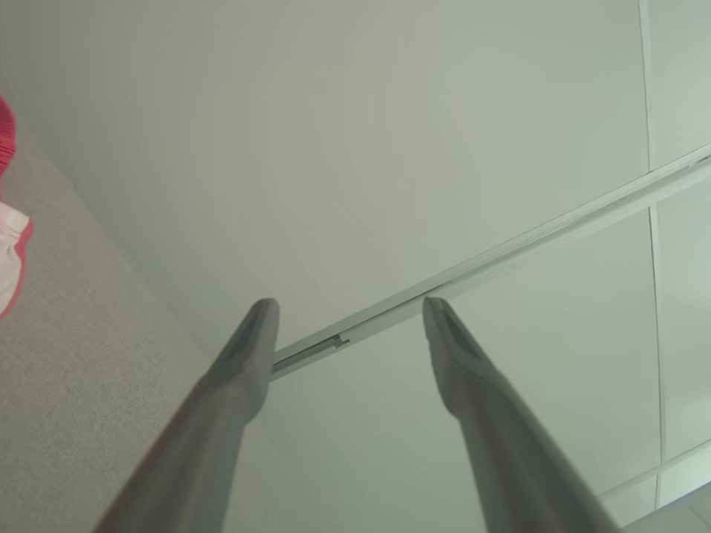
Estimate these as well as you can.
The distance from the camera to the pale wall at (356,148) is 64.6 centimetres.
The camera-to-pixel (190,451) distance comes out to 6.2 centimetres.
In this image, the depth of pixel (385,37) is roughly 59.0 centimetres.
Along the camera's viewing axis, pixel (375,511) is 99.5 centimetres out.
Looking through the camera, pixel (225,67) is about 56.3 centimetres away.
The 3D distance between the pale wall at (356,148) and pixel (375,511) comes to 97.1 centimetres.
